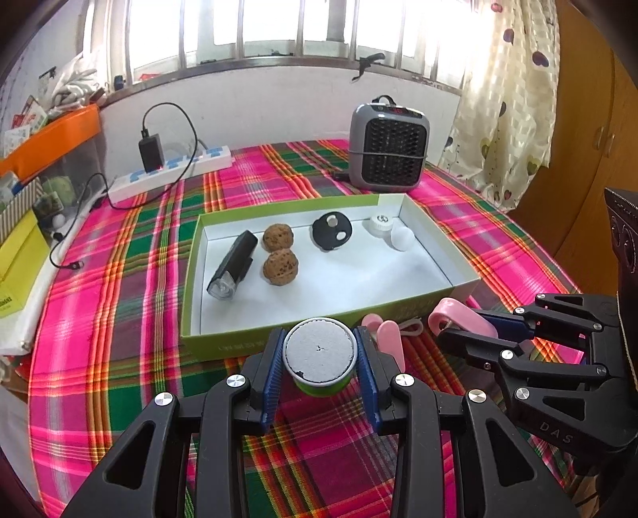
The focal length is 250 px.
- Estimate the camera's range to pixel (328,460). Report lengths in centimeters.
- 11.9 cm
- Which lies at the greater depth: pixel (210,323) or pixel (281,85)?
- Pixel (281,85)
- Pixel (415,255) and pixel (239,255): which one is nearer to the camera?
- Pixel (239,255)
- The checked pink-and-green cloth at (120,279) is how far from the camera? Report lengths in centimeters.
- 20.7 cm
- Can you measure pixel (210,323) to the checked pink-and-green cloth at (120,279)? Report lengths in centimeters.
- 14.0 cm
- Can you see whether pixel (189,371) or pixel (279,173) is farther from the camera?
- Pixel (279,173)
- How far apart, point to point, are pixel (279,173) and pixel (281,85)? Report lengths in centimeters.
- 28.4 cm
